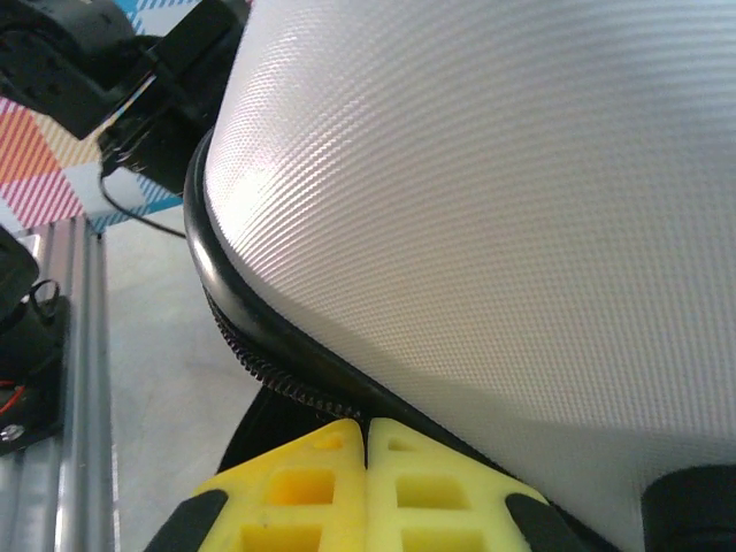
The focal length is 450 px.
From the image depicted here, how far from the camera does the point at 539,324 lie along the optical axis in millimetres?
68

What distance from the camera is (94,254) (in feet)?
2.011

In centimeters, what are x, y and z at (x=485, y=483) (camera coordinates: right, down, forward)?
(1.8, 3.0, 6.6)

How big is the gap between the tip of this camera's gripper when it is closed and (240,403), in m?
0.334

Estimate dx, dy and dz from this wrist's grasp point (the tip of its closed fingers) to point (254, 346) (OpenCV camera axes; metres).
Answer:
(-0.025, -0.020, 0.005)

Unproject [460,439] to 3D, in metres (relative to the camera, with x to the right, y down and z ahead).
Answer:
(0.019, 0.031, 0.086)

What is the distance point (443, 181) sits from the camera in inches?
2.55

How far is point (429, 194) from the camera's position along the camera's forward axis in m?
0.067

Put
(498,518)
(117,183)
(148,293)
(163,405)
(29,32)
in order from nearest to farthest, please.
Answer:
(498,518)
(29,32)
(163,405)
(148,293)
(117,183)

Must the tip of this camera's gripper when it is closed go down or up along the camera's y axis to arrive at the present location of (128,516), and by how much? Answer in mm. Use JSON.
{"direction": "down", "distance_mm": 142}

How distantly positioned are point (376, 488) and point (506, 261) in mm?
38

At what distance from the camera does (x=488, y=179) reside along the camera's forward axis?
62mm

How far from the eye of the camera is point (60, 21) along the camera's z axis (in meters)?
0.235

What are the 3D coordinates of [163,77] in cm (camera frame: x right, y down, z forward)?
(-11.3, -11.4, 25.6)

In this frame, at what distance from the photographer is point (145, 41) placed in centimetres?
28.8

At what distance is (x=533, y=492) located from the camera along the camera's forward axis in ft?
0.211

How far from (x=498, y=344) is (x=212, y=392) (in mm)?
387

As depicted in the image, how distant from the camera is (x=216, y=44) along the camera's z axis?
9.75 inches

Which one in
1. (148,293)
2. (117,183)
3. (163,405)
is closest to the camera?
(163,405)

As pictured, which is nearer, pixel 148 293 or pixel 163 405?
pixel 163 405

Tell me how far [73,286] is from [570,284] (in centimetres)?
62.5

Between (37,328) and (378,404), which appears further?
(37,328)

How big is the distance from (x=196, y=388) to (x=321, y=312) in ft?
1.229

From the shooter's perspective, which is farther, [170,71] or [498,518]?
[170,71]

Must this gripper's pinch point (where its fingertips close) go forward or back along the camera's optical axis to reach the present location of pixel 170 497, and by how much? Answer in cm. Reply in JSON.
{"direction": "forward", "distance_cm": 24.6}

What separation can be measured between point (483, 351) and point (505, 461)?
0.026 m
